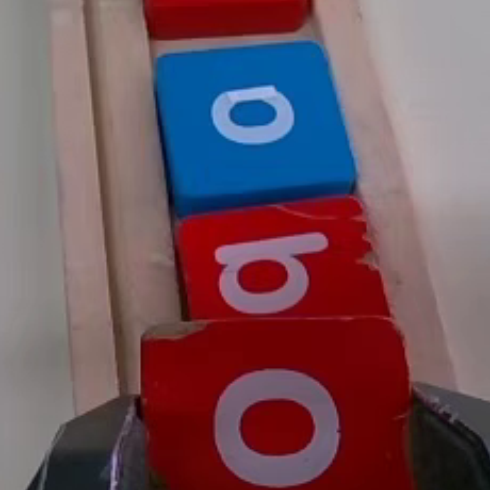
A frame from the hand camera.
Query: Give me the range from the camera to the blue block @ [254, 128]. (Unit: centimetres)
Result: about 14.5 cm
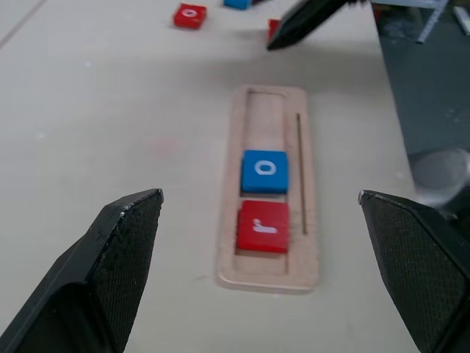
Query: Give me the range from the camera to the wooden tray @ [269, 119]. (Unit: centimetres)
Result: about 22.5 cm
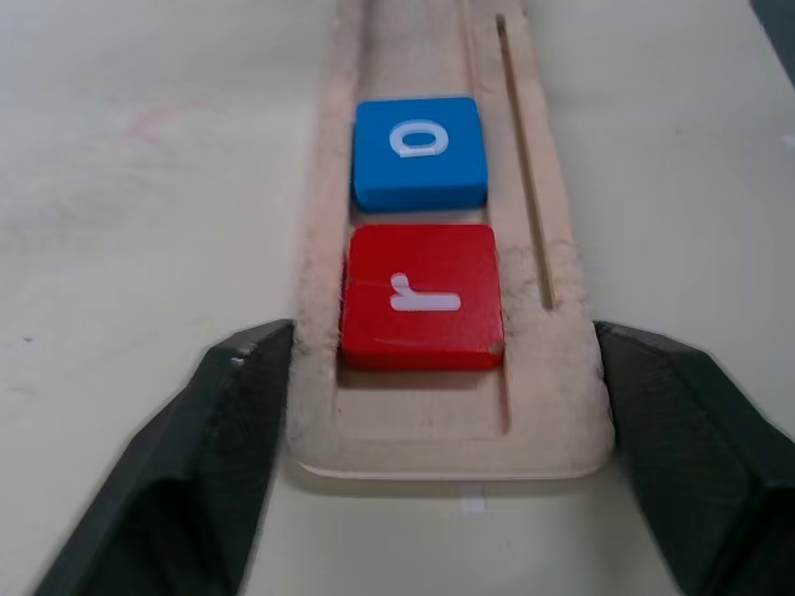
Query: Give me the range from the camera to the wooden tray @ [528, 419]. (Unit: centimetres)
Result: about 8.2 cm
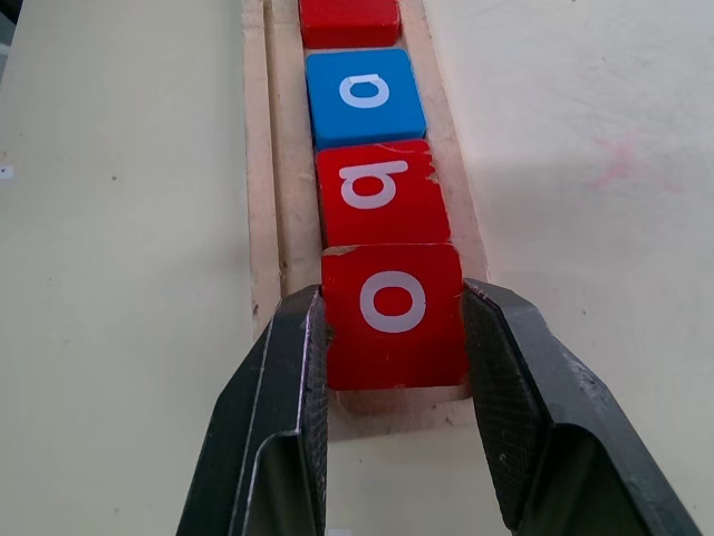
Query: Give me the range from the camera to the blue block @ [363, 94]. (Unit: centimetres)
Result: about 12.5 cm
